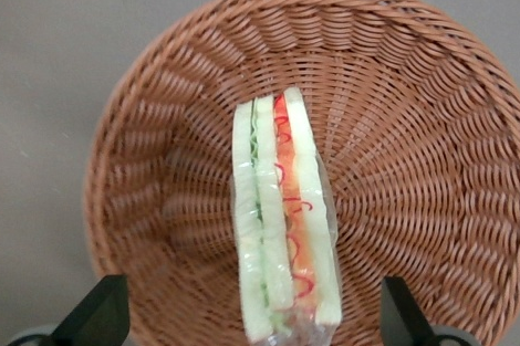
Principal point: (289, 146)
Operator: Where is the sandwich located with respect to the camera? Answer as x, y, z in millimeters, with axes x right, y down, z forward.
Robot: (-4, 42, 221)
